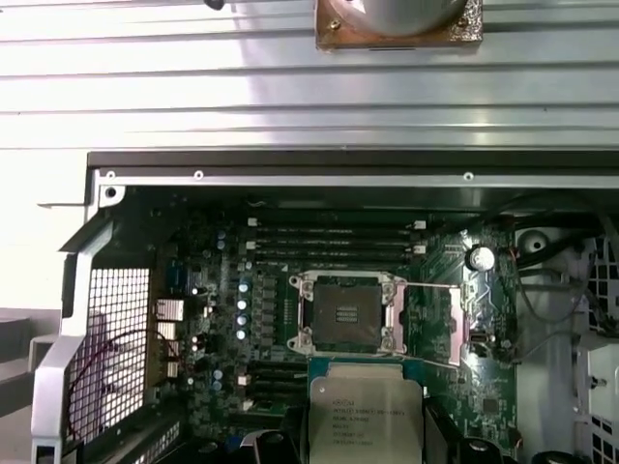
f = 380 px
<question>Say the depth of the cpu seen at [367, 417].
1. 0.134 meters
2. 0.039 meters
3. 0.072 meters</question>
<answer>1. 0.134 meters</answer>
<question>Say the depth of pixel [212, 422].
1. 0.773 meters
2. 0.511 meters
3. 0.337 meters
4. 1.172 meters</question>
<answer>3. 0.337 meters</answer>
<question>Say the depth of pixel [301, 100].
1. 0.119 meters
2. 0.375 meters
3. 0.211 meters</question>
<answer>2. 0.375 meters</answer>
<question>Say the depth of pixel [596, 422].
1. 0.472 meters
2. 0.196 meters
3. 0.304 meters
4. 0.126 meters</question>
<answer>3. 0.304 meters</answer>
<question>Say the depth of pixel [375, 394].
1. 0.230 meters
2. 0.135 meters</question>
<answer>2. 0.135 meters</answer>
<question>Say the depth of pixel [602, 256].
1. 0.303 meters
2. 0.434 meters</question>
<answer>1. 0.303 meters</answer>
